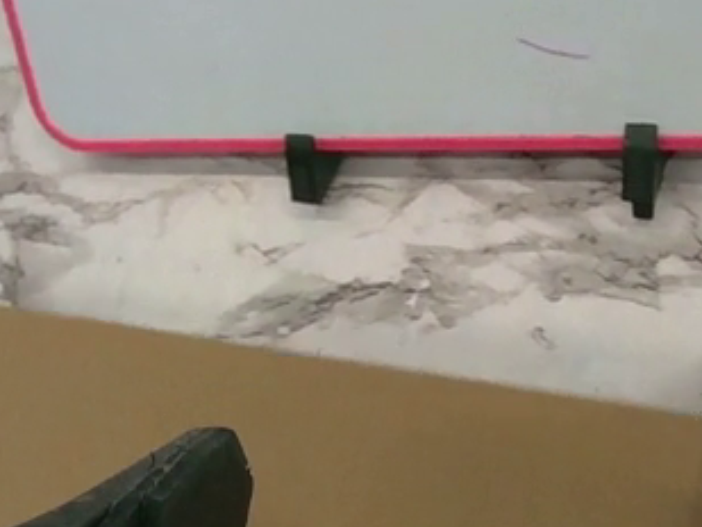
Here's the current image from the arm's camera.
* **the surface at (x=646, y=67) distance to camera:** 37.7 centimeters
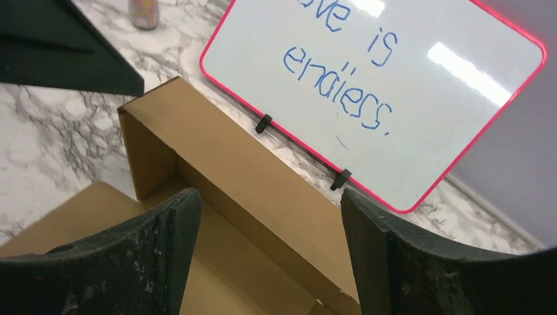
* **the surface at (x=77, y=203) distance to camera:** 33.6 centimeters
